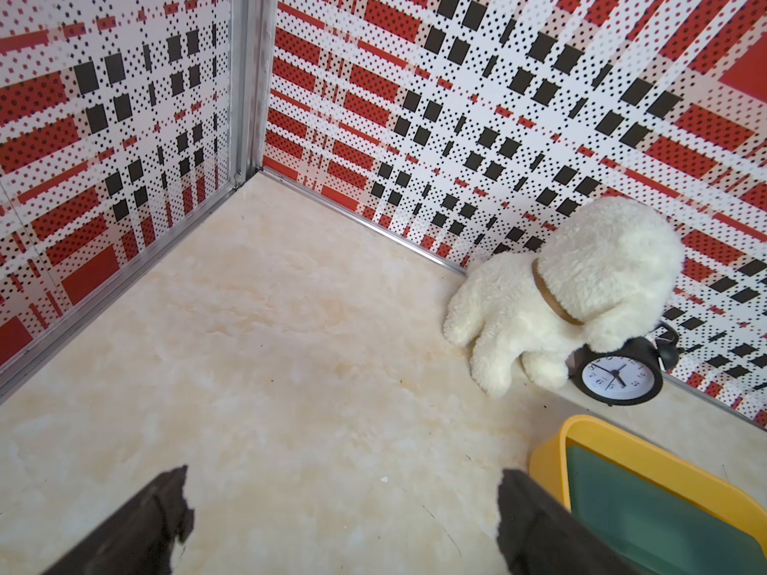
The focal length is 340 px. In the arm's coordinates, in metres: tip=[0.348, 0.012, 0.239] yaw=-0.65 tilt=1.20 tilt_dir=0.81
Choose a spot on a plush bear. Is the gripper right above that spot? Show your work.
Plush bear: at (588, 291)
Where the gripper would land: (254, 565)
Offset right in the image ≈ 0.255 m
Offset up in the image ≈ 0.182 m
Image right, in the arm's axes = (cos(yaw), sin(yaw)) = (cos(-0.65), sin(-0.65)) = (0.796, -0.605)
Image up, in the arm's axes = (-sin(yaw), cos(yaw)) = (0.605, 0.796)
Move = offset right × image right + offset up × image up = 0.255 × (0.796, -0.605) + 0.182 × (0.605, 0.796) = (0.313, -0.009) m
New position = tip + move = (0.348, 0.012) + (0.313, -0.009) = (0.661, 0.003) m
Distance to move = √(0.313² + (-0.009)²) = 0.313 m
Lined up (within 0.02 m)? 0.313 ≥ 0.02, so no
